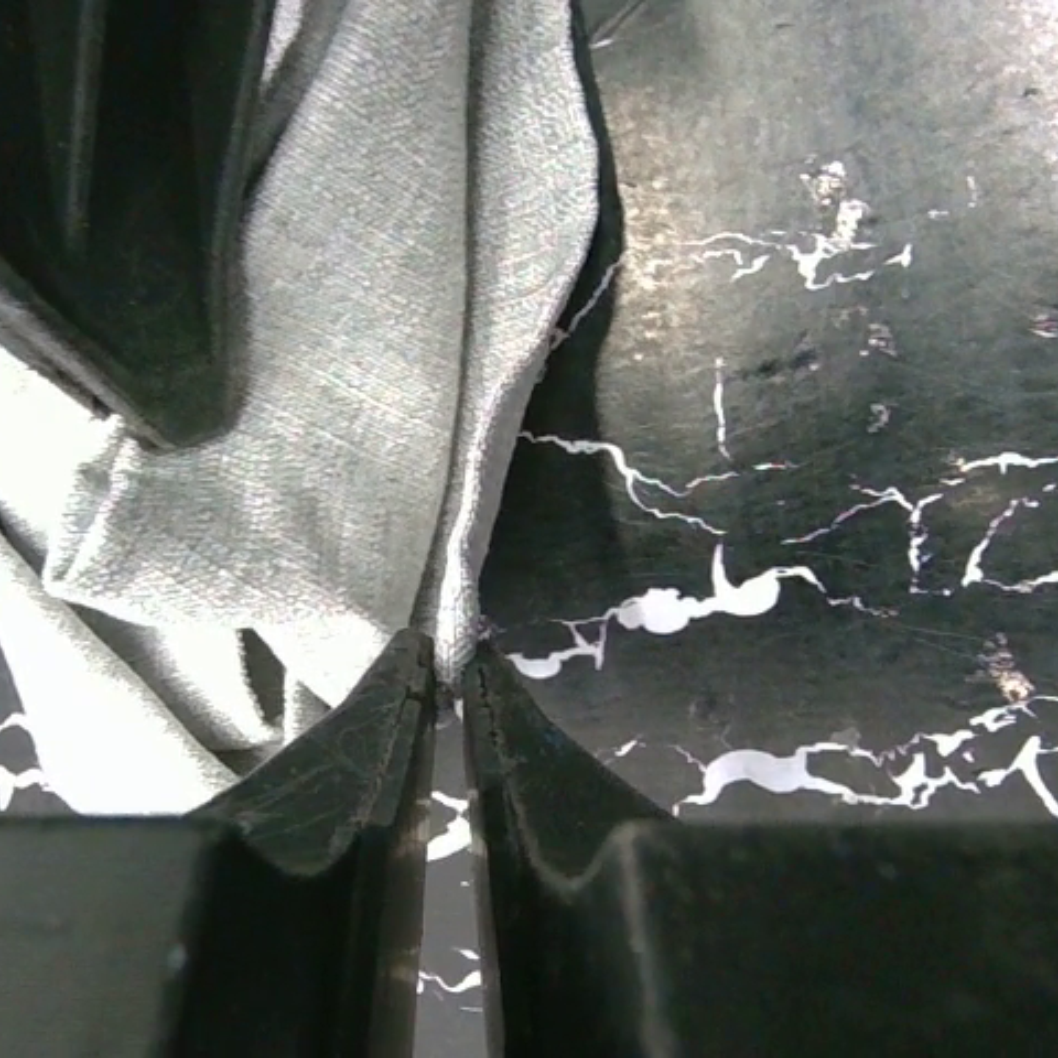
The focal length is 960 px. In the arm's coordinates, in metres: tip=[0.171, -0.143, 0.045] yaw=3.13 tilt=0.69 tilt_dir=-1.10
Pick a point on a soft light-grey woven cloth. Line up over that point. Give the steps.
Soft light-grey woven cloth: at (300, 530)
Spot straight below the gripper: (512, 586)
Error right in the picture: about -0.021 m
Error up in the picture: about 0.019 m
Picture right, in the arm's axes = (cos(yaw), sin(yaw)) = (cos(3.13), sin(3.13)) = (-1.000, 0.012)
Picture up, in the arm's axes = (-sin(yaw), cos(yaw)) = (-0.012, -1.000)
Move = error right * picture right + error up * picture up = -0.021 * (-1.000, 0.012) + 0.019 * (-0.012, -1.000) = (0.021, -0.019) m
New position = tip + move = (0.171, -0.143) + (0.021, -0.019) = (0.192, -0.162) m
Length of the move = sqrt(0.021^2 + (-0.019)^2) = 0.028 m
Lined up to begin with (within 0.02 m)? 0.028 >= 0.02, so no
